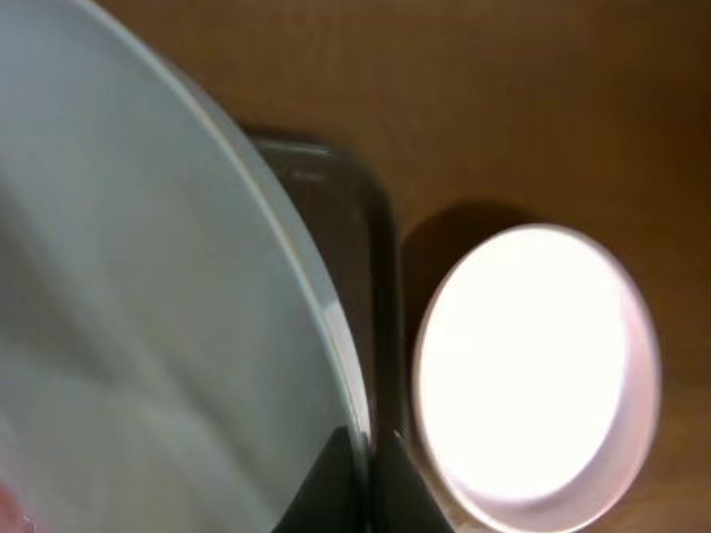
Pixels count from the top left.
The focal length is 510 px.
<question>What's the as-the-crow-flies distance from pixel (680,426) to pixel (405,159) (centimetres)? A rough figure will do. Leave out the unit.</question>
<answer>31</answer>
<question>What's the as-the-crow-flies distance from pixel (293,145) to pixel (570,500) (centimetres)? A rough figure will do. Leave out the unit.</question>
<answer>29</answer>
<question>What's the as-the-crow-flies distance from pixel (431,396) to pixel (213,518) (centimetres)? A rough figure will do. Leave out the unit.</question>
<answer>21</answer>
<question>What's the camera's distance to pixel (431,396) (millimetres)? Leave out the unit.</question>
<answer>312</answer>
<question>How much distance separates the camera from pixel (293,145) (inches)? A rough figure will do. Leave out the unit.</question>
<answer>12</answer>
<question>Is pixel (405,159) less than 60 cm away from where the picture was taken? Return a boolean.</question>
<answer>True</answer>
